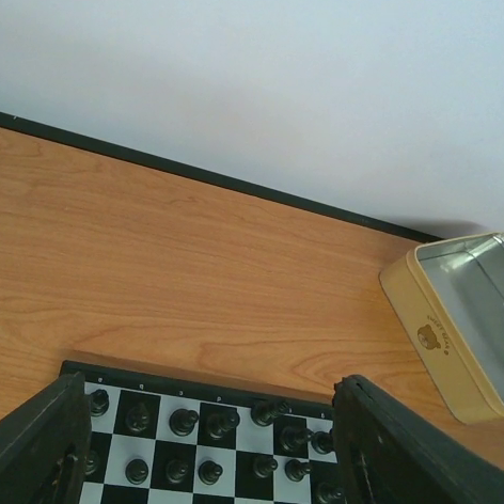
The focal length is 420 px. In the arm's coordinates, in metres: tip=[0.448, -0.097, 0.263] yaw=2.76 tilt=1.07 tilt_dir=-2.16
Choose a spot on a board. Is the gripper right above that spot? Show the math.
Board: pixel (116, 445)
Spot straight below the gripper: (93, 488)
Gap right in the picture ≈ 0.012 m
Gap up in the picture ≈ 0.026 m
Picture right, in the arm's axes = (cos(yaw), sin(yaw)) = (cos(2.76), sin(2.76)) = (-0.928, 0.372)
Picture up, in the arm's axes = (-sin(yaw), cos(yaw)) = (-0.372, -0.928)
Move = gap right × picture right + gap up × picture up = 0.012 × (-0.928, 0.372) + 0.026 × (-0.372, -0.928) = (-0.021, -0.020) m
New position = tip + move = (0.448, -0.097) + (-0.021, -0.020) = (0.427, -0.117) m
Length of the move = √((-0.021)² + (-0.020)²) = 0.029 m
Lined up (within 0.02 m)? 0.029 ≥ 0.02, so no
